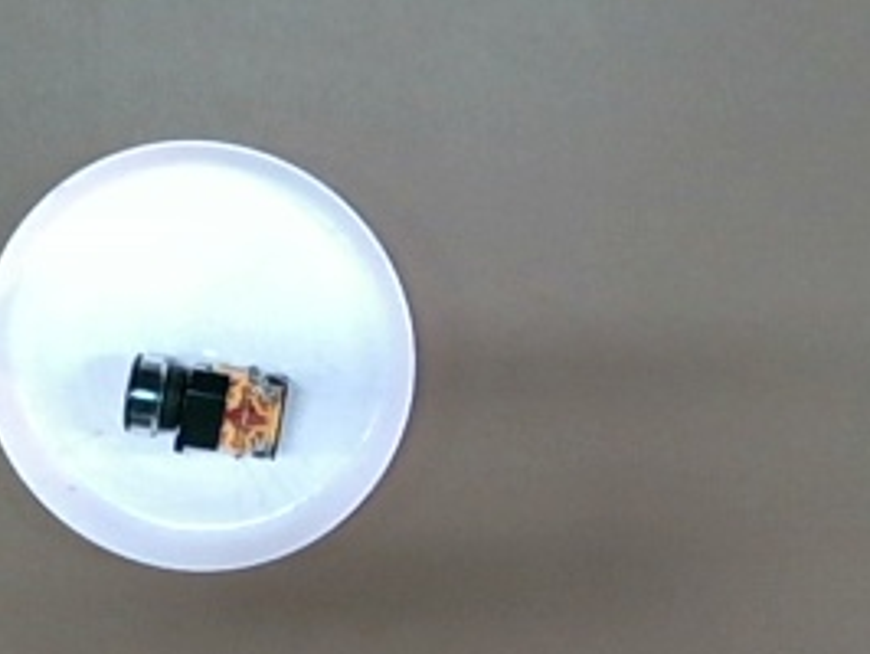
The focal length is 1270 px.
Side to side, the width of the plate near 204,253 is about 185 millimeters.
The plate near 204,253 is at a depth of 545 millimeters.
